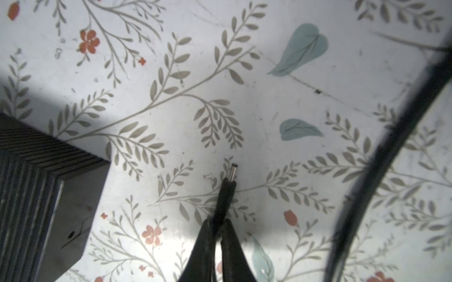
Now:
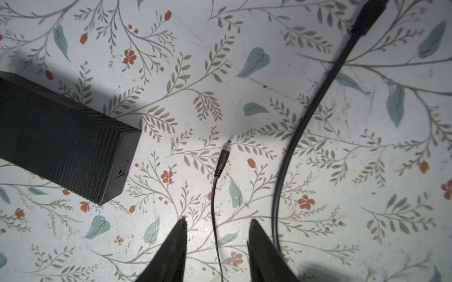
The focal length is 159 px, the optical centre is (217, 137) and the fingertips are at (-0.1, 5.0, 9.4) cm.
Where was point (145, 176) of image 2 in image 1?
[118, 234]
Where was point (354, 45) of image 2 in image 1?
out of view
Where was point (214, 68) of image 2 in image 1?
[231, 59]
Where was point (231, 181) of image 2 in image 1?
[256, 246]
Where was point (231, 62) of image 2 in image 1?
[260, 49]
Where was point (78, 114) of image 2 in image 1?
out of view
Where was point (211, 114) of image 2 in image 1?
[224, 138]
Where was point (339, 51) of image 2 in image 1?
out of view
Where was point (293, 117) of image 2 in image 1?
[365, 144]
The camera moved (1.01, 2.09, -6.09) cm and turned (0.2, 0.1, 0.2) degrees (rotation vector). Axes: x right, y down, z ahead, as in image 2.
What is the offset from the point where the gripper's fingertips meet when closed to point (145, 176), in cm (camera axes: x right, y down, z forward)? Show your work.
In image 1: (118, 234)
Lens distortion: small
Without the rotation = (118, 234) rotated by (-0.2, -0.1, -0.2) degrees = (118, 235)
Disparity in y = 235 − 176 = 59 px
Pixels from centre = 235 − 137 = 98 px
Depth = (focal length × move down − pixels from centre × move ahead) / disparity = (159 × 2.09 − 98 × (-6.09)) / 59 = (332.31 − (-596.82)) / 59 = 929.13 / 59 = 15.7 cm
Right of the camera ≈ -7.1 cm
Down from the camera ≈ 3.7 cm
From the fingertips = (right, down, depth) − fingertips = (-7.1, 3.7, 15.7) − (-0.1, 5.0, 9.4) = (-7.0, -1.3, 6.3) cm
Would closing now pinch that exact spot? no
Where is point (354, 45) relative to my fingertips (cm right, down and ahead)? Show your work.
In image 1: out of view, so can't triangulate
Estimated depth ≈ 13.3 cm
Right of the camera ≈ 11.5 cm
Down from the camera ≈ -7.3 cm
From the fingertips = (right, down, depth) − fingertips = (11.5, -7.3, 13.3) − (-0.1, 5.0, 9.4) = (11.6, -12.3, 3.9) cm
Would closing now pinch that exact spot? no
